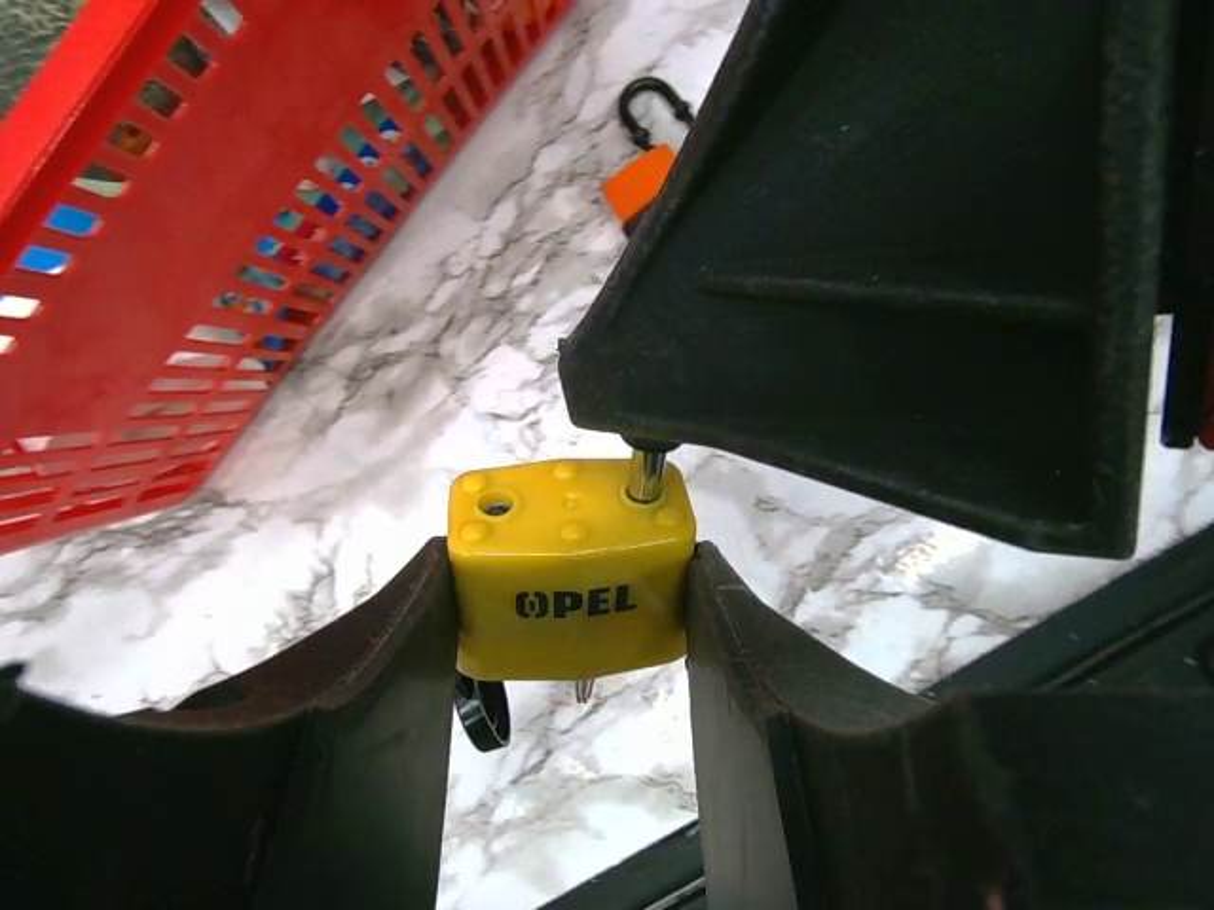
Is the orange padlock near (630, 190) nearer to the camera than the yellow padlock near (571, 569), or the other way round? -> the yellow padlock
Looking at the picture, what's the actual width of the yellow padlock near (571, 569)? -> 4.0 cm
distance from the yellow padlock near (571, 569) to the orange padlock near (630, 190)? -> 30.0 cm
